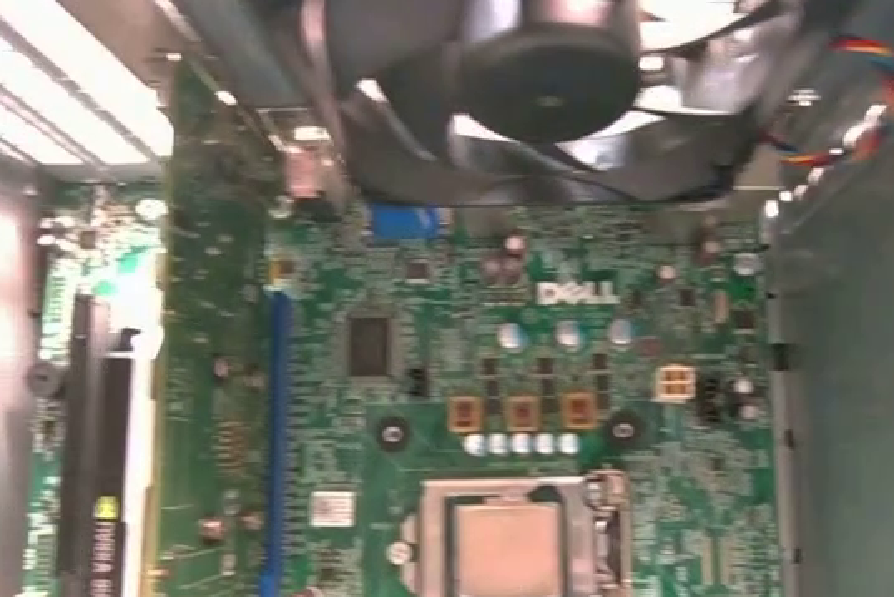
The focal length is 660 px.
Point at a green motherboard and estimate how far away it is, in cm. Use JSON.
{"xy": [444, 451], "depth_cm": 21.5}
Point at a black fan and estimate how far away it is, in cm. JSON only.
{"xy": [544, 65], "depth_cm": 11.5}
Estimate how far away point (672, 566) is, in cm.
21.0
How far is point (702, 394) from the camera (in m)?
0.216
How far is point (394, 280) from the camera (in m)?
0.222
